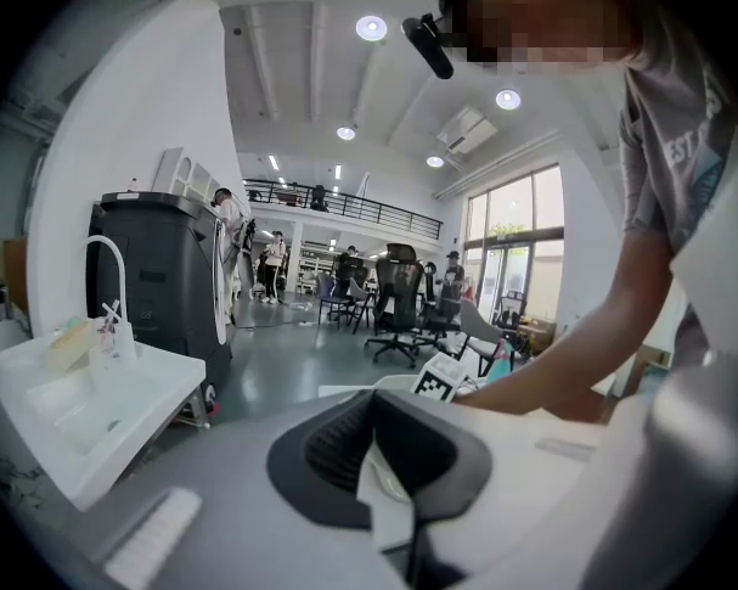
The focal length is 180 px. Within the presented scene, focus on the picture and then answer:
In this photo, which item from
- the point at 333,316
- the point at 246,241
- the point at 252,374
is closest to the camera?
the point at 252,374

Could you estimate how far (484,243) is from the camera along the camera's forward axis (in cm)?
510.7

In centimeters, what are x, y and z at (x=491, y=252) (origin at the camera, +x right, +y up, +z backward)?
(372.0, 131.3, -491.6)

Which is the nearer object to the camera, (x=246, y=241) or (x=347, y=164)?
(x=246, y=241)

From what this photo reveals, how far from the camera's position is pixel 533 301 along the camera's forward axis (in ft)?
11.74

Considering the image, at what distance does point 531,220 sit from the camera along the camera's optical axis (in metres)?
3.61

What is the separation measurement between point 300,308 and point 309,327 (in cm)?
128.5

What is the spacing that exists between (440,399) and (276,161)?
360.77 inches

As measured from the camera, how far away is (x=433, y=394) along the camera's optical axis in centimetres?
26.2

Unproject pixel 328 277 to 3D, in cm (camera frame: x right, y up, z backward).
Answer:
(-66.7, 28.5, -301.3)

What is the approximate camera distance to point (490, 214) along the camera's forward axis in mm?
4966

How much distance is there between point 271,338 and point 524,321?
15.660 feet

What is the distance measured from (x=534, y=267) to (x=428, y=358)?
13.003 ft

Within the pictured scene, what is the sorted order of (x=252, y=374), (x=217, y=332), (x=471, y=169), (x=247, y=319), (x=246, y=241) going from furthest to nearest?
(x=471, y=169)
(x=247, y=319)
(x=246, y=241)
(x=252, y=374)
(x=217, y=332)

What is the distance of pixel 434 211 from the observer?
6.83 metres

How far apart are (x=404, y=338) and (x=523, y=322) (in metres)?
2.94

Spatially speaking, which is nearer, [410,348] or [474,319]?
[474,319]

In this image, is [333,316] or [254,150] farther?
[254,150]

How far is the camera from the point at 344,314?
336.7 centimetres

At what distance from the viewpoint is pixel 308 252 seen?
22.507 feet

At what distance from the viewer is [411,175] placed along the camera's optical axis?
6.28 meters

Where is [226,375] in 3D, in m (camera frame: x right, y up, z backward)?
(-1.014, -0.566, -1.054)

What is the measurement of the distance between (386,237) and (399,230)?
0.57 metres
